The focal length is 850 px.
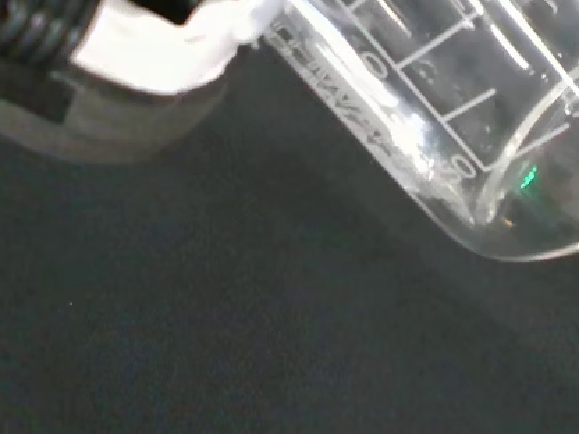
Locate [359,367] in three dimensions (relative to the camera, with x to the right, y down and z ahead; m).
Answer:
(0.022, 0.047, 0.262)

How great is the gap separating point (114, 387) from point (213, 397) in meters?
0.027

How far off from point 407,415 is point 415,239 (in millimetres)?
56

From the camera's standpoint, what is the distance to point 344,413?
0.257 meters

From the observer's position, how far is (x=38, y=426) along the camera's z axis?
0.223m

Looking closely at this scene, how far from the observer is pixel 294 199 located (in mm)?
262

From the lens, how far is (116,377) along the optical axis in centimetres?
23.3

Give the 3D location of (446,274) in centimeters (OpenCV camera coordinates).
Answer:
(5.2, 1.9, 28.0)

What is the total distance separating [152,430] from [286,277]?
57 mm

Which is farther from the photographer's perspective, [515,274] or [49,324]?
[515,274]

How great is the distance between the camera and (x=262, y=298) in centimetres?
25.3

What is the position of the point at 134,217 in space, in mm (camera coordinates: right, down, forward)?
(-43, 0, 242)

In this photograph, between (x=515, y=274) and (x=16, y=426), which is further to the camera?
(x=515, y=274)

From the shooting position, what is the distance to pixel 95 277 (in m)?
0.235

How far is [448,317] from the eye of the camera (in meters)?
0.278

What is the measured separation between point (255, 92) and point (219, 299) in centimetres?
6.5

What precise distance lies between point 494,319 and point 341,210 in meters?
0.067

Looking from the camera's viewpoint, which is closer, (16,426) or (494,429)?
(16,426)

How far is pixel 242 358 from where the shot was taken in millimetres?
247

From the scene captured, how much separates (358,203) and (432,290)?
38mm

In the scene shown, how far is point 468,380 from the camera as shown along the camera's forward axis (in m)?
0.278
